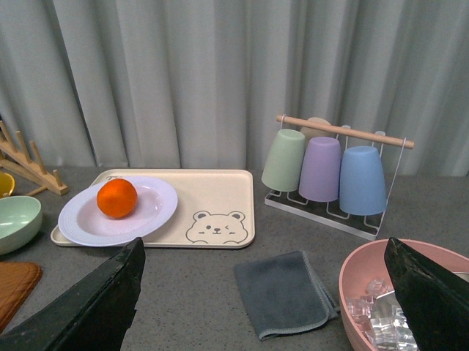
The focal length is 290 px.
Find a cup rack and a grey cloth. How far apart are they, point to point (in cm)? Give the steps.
Cup rack: pixel (322, 219), depth ≈ 57.8 cm
Grey cloth: pixel (286, 292), depth ≈ 42.8 cm
Gap in the image plane ≈ 13.3 cm
Depth gap = 57.8 - 42.8 = 15.0 cm
Distance = √(gap in the image plane² + depth gap²) = √(13.3² + 15.0²) = 20.0 cm
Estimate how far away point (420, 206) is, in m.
0.633
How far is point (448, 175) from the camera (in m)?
0.749
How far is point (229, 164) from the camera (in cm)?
77.5
